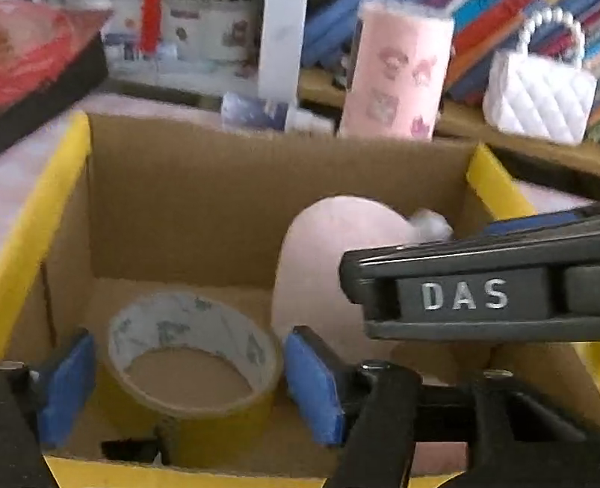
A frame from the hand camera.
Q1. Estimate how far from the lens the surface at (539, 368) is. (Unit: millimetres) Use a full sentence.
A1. The surface at (539, 368) appears at a camera distance of 245 millimetres.

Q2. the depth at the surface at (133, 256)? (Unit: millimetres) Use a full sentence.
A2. Along the camera's viewing axis, the surface at (133, 256) is 333 millimetres out.

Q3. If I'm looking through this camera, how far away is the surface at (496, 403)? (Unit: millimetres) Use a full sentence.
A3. The surface at (496, 403) appears at a camera distance of 90 millimetres.

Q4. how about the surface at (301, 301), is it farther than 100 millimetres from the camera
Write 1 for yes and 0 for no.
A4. 1

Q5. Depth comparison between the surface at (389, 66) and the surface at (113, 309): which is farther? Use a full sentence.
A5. Comparing the surface at (113, 309) and the surface at (389, 66), the more distant object is the surface at (389, 66).

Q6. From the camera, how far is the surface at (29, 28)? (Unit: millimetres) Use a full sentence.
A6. The picture puts the surface at (29, 28) at a depth of 549 millimetres.

